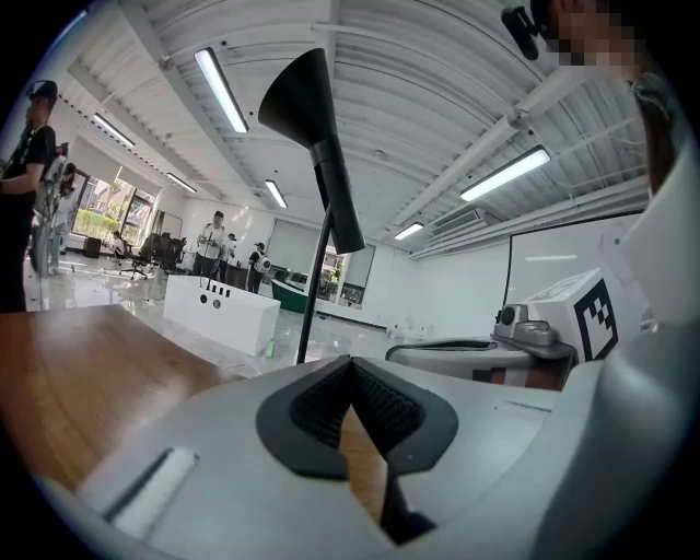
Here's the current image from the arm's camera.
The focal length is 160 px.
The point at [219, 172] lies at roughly 9.0 feet from the camera.
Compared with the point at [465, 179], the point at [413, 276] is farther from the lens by 8.7 feet.
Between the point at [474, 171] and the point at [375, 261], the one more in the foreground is the point at [474, 171].
